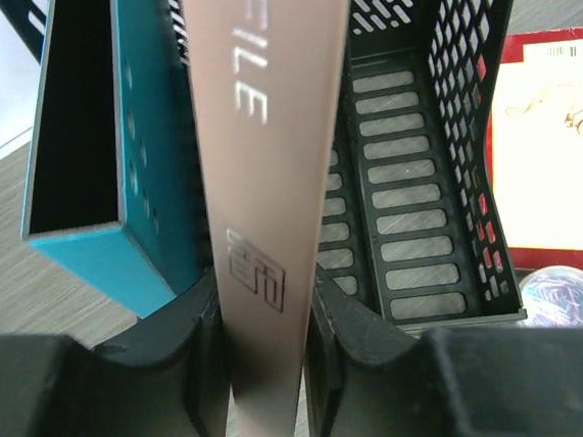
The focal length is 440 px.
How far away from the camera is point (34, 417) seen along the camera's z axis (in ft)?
0.10

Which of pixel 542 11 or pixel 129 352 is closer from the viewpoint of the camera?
pixel 129 352

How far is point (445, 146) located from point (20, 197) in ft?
1.40

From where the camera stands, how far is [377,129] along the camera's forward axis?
1.357 ft

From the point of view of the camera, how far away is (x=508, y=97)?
369mm

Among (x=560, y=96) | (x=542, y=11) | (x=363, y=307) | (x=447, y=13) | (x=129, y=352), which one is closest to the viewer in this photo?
(x=129, y=352)

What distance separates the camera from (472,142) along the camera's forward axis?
317 millimetres

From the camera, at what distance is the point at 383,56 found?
422 millimetres

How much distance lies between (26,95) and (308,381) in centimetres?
48.6

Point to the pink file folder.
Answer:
[264,171]

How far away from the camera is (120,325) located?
394 mm

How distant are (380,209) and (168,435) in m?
0.34

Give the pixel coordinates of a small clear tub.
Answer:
(567, 295)

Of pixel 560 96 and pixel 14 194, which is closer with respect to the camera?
pixel 560 96

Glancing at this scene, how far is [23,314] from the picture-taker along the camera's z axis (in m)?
0.41

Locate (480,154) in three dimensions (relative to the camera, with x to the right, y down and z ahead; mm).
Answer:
(128, -44, 304)

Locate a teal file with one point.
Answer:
(137,171)

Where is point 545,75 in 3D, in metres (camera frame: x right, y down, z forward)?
(0.207, -0.117, 0.364)

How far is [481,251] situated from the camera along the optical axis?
1.107 ft

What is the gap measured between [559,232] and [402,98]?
0.18 meters
